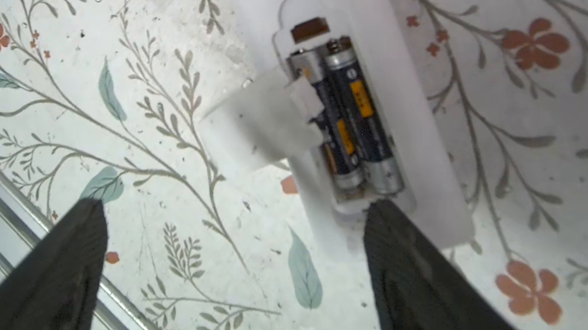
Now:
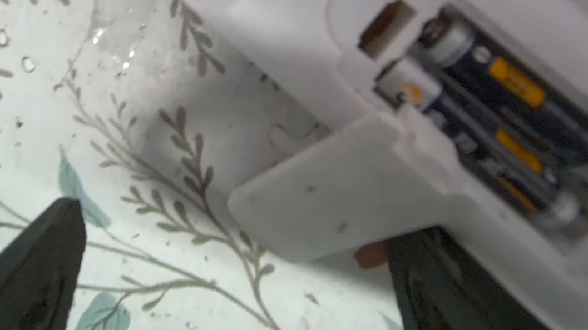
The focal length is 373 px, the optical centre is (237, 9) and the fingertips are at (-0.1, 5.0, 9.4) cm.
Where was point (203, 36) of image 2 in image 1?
[215, 7]
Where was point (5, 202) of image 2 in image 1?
[59, 86]
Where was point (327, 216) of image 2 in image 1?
[247, 138]
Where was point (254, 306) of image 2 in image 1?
[207, 201]
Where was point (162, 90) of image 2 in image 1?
[181, 36]
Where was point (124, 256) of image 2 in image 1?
[130, 144]
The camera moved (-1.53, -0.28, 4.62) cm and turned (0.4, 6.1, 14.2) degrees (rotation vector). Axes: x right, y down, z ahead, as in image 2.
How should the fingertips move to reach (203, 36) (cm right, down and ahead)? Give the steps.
Match in image 1: (215, 7)
Lens distortion: small
With the camera's turn undone = (215, 7) rotated by (-0.4, -6.1, -14.2) degrees = (176, 20)
Shift in x = 176 - 203 = -27 px
Pixels from centre = 176 - 237 = -61 px
Depth = (focal length × move right - pixels from centre × move ahead) / shift = (373 × (-1.53) - (-61) × 4.62) / (-27) = (-570.69 - (-281.82)) / (-27) = -288.87 / (-27) = 10.7 cm
Right of the camera = (x - centre x) × depth / focal length = (203 - 237) × 10.7 / 373 = -1.0 cm
Down from the camera = (y - centre y) × depth / focal length = (36 - 9) × 10.7 / 373 = 0.8 cm
From the fingertips = (right, down, depth) - fingertips = (-1.0, 0.8, 10.7) - (-0.1, 5.0, 9.4) = (-0.9, -4.2, 1.3) cm
Between the fingers? no
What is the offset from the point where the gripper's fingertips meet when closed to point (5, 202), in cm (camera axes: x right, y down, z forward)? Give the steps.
Match in image 1: (59, 86)
Lens distortion: small
With the camera's turn undone = (59, 86) rotated by (-0.4, -6.1, -14.2) degrees = (34, 142)
Shift in y = 142 - 202 = -60 px
Pixels from centre = 142 - 9 = 133 px
Depth = (focal length × move down - pixels from centre × move ahead) / shift = (373 × (-0.28) - 133 × 4.62) / (-60) = (-104.44 - 614.46) / (-60) = -718.9 / (-60) = 12.0 cm
Right of the camera ≈ -7.5 cm
Down from the camera ≈ 5.8 cm
From the fingertips = (right, down, depth) - fingertips = (-7.5, 5.8, 12.0) - (-0.1, 5.0, 9.4) = (-7.4, 0.8, 2.6) cm
Between the fingers? no
